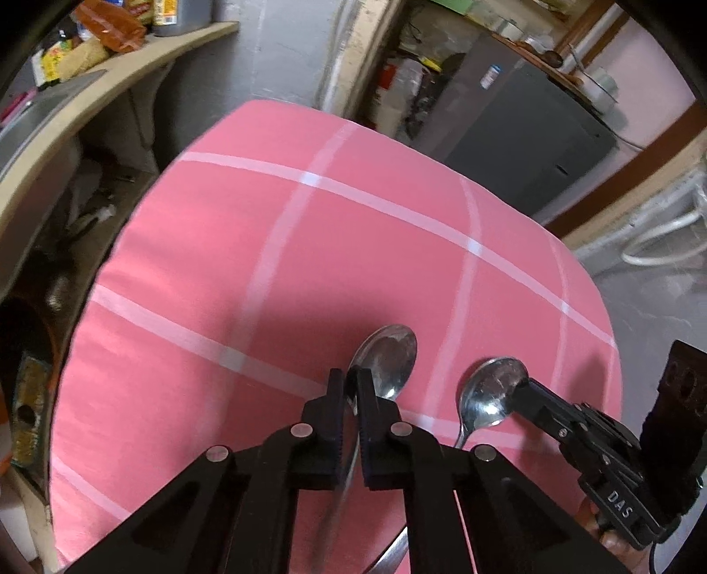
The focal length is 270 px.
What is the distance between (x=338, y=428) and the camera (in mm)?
82

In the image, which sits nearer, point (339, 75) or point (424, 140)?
point (339, 75)

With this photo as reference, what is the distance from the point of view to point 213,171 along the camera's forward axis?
5.27 inches

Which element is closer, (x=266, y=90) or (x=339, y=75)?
(x=339, y=75)

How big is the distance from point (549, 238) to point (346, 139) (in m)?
0.20

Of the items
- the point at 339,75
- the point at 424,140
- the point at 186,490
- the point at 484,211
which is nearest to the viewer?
the point at 186,490

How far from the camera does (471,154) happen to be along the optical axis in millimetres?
755

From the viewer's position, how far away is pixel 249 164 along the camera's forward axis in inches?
5.43

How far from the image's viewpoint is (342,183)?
5.62 inches

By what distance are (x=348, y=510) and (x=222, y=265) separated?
5.36 inches

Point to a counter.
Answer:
[111, 84]

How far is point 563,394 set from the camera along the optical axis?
15.1 centimetres

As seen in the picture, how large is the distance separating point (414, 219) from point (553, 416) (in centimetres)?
13.8

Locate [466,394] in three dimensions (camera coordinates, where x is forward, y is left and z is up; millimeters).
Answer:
(133, -63, -47)

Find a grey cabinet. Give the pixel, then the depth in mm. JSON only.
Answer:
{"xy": [530, 146], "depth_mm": 633}

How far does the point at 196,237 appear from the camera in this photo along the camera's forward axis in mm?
122

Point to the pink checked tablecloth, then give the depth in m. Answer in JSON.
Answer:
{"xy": [354, 247], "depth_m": 0.135}

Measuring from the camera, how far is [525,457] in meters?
0.14

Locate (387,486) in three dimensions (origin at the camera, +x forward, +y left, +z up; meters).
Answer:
(0.067, -0.011, -0.052)

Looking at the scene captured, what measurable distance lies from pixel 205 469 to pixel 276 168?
14.9 centimetres
